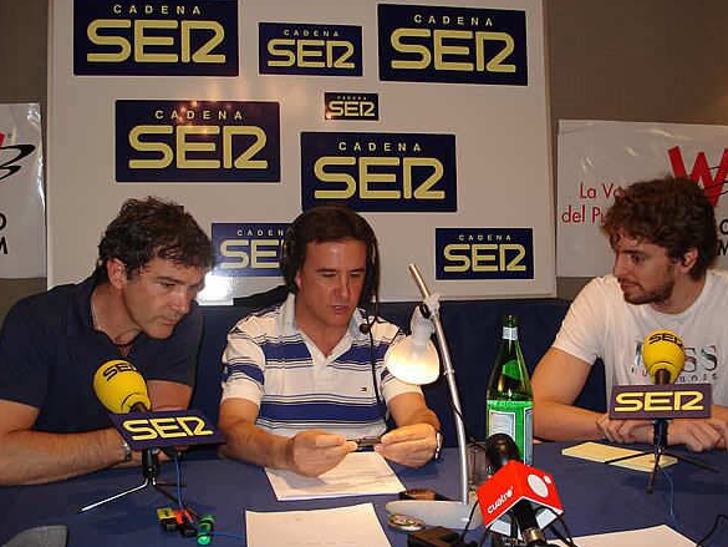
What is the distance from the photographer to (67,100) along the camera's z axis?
3.35m

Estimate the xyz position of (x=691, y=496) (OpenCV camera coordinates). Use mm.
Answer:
(694, 472, 1518)

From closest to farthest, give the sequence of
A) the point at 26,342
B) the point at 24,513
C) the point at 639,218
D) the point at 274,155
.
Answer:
the point at 24,513
the point at 26,342
the point at 639,218
the point at 274,155

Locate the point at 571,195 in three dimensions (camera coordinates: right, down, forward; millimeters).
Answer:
(1107, -417, 3838)

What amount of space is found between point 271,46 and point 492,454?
2786 millimetres

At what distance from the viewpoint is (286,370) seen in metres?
2.24

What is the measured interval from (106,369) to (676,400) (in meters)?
1.31

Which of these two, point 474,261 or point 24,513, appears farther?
point 474,261

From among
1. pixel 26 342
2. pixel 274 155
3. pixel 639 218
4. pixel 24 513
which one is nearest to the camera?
pixel 24 513

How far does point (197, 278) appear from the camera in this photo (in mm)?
2092

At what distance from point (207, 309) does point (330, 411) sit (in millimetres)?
1090

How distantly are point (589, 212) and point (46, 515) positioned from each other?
3.13m

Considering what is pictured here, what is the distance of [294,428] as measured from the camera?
2.19m

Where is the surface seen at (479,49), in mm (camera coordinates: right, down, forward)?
(579, -1121, 3624)

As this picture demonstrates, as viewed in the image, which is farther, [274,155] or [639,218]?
[274,155]

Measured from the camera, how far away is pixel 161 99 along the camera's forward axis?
3.42 m

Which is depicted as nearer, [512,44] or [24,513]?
[24,513]

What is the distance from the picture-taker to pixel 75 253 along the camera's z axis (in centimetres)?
330

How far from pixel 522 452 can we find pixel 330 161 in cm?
227

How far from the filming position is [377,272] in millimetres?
2476

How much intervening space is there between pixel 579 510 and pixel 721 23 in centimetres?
361

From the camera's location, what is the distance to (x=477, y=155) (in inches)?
141

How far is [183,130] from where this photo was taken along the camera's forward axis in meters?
3.43
